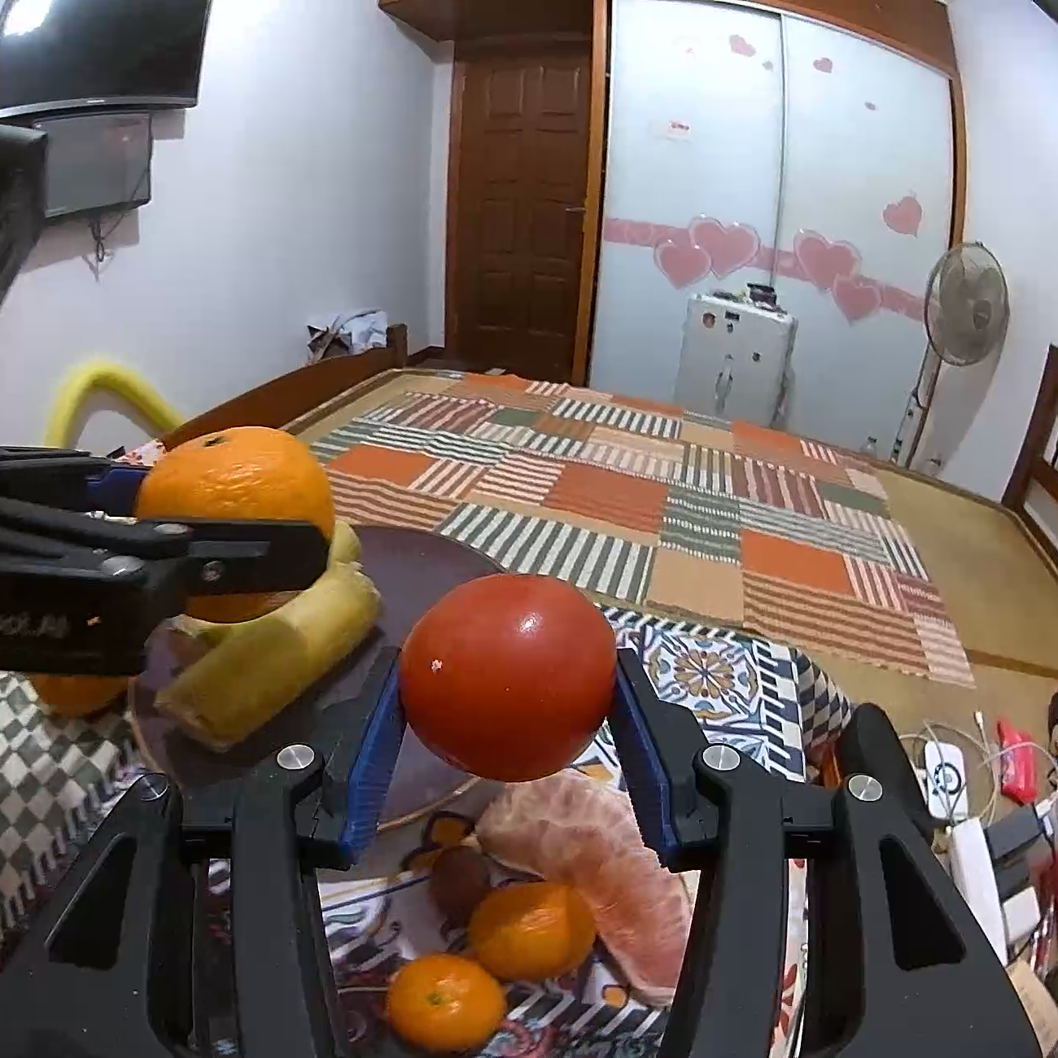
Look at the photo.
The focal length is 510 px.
If the robot kept only the right half of the image, would the orange located at 243,472 still be visible?
No.
Does moving the peeled pomelo segment rightward, as the camera sees it, eat into the gap between it and the orange located at 243,472?
No.
Does reaching the red tomato located at 506,670 with the camera take a longer move than reaching the peeled pomelo segment?
No.
If you ran a tape measure from the lens to each object, which of the peeled pomelo segment or the red tomato located at 506,670 would give the smaller reading?
The red tomato.
